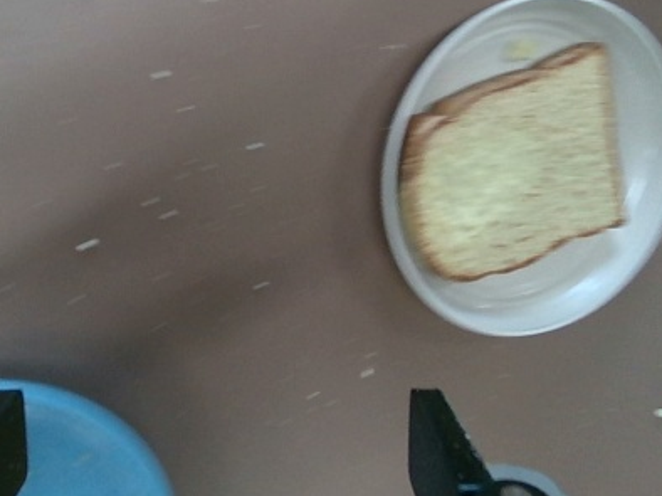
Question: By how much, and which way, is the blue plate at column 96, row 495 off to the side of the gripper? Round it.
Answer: 8 centimetres to the left to line up with the blue plate at column 96, row 495.

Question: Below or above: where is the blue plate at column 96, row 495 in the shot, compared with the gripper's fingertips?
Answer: In the shot, the blue plate at column 96, row 495 is below the gripper's fingertips.

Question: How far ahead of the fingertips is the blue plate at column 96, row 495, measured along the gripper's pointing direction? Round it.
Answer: Estimated 17 centimetres.

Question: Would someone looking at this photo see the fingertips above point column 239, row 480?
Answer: Yes.

